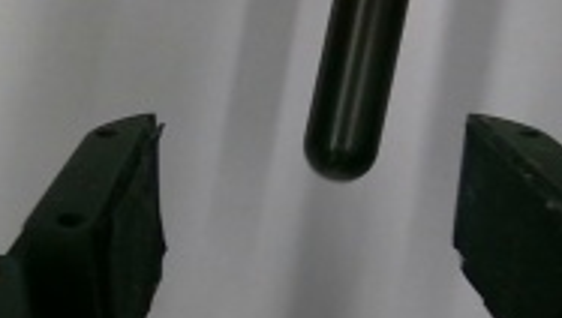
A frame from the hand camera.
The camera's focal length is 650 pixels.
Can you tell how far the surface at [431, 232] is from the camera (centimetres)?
~15.9cm

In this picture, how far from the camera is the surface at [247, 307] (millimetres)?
~158mm

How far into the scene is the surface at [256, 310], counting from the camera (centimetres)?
~15.8cm

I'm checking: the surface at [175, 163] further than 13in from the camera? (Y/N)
N

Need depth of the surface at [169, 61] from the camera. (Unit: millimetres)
~166mm

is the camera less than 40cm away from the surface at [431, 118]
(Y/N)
Y

